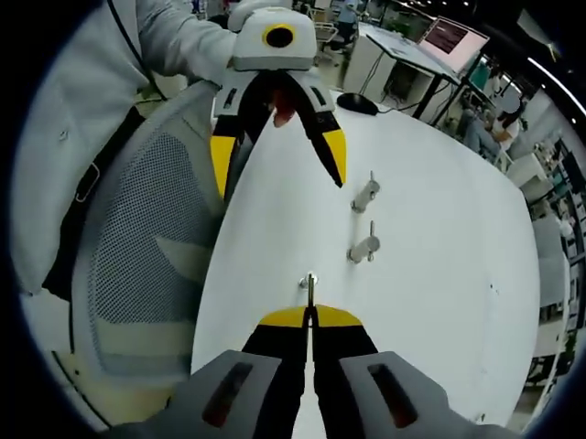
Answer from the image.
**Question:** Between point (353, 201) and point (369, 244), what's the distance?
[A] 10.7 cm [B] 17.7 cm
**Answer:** [A]

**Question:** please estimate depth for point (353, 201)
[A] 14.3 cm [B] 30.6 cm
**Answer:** [B]

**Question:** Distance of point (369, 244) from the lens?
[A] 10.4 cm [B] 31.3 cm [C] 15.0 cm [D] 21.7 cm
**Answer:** [D]

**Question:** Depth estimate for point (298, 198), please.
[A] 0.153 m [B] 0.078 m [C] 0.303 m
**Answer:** [C]

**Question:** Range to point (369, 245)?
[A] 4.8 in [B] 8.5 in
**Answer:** [B]

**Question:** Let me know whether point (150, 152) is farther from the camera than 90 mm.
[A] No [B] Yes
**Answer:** [B]

